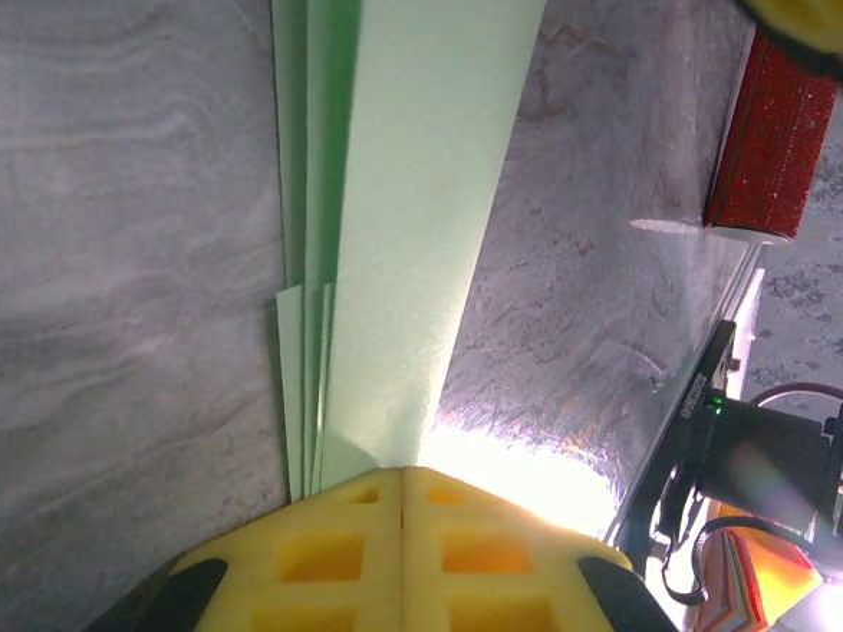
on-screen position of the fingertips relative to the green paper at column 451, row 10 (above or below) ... below
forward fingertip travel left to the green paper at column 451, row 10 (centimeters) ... 2.4
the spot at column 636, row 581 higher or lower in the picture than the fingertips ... lower
